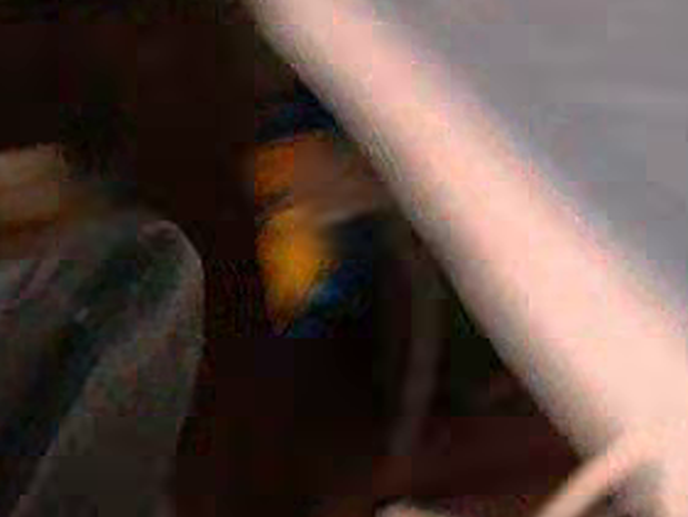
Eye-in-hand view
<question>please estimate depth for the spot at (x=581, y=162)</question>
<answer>211 mm</answer>
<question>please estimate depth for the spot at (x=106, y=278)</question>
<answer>86 mm</answer>
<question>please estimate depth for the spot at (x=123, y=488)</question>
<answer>81 mm</answer>
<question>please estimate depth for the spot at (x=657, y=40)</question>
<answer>250 mm</answer>
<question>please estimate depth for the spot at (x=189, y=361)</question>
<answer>99 mm</answer>
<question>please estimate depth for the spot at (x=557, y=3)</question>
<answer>277 mm</answer>
